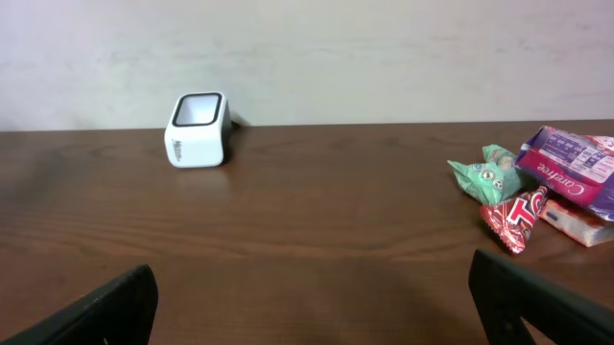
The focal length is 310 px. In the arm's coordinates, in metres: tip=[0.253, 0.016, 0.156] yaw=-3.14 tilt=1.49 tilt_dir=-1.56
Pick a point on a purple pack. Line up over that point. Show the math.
Purple pack: at (576, 171)
Going straight down, the gripper lands: below the image
Gap right in the image ≈ 0.258 m
Gap up in the image ≈ 0.198 m
Image right, in the arm's axes = (cos(yaw), sin(yaw)) = (cos(-3.14), sin(-3.14)) = (-1.000, -0.002)
Image up, in the arm's axes = (-sin(yaw), cos(yaw)) = (0.002, -1.000)
Move = gap right · image right + gap up · image up = 0.258 · (-1.000, -0.002) + 0.198 · (0.002, -1.000) = (-0.258, -0.199) m
Target = tip + move = (0.253, 0.016) + (-0.258, -0.199) = (-0.005, -0.183) m
Length of the move = √((-0.258)² + (-0.199)²) = 0.326 m
Lined up already (within 0.02 m)? 0.326 ≥ 0.02, so no
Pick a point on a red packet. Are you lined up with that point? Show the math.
Red packet: at (517, 219)
Going straight down, the gripper lands: below the image
Gap right in the image ≈ 0.204 m
Gap up in the image ≈ 0.179 m
Image right, in the arm's axes = (cos(yaw), sin(yaw)) = (cos(-3.14), sin(-3.14)) = (-1.000, -0.002)
Image up, in the arm's axes = (-sin(yaw), cos(yaw)) = (0.002, -1.000)
Move = gap right · image right + gap up · image up = 0.204 · (-1.000, -0.002) + 0.179 · (0.002, -1.000) = (-0.204, -0.179) m
Target = tip + move = (0.253, 0.016) + (-0.204, -0.179) = (0.049, -0.163) m
Length of the move = √((-0.204)² + (-0.179)²) = 0.271 m
Lined up (within 0.02 m)? 0.271 ≥ 0.02, so no
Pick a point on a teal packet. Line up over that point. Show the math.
Teal packet: at (491, 174)
Going straight down, the gripper lands: below the image
Gap right in the image ≈ 0.215 m
Gap up in the image ≈ 0.256 m
Image right, in the arm's axes = (cos(yaw), sin(yaw)) = (cos(-3.14), sin(-3.14)) = (-1.000, -0.002)
Image up, in the arm's axes = (-sin(yaw), cos(yaw)) = (0.002, -1.000)
Move = gap right · image right + gap up · image up = 0.215 · (-1.000, -0.002) + 0.256 · (0.002, -1.000) = (-0.214, -0.256) m
Target = tip + move = (0.253, 0.016) + (-0.214, -0.256) = (0.039, -0.240) m
Length of the move = √((-0.214)² + (-0.256)²) = 0.334 m
Lined up already (within 0.02 m)? 0.334 ≥ 0.02, so no
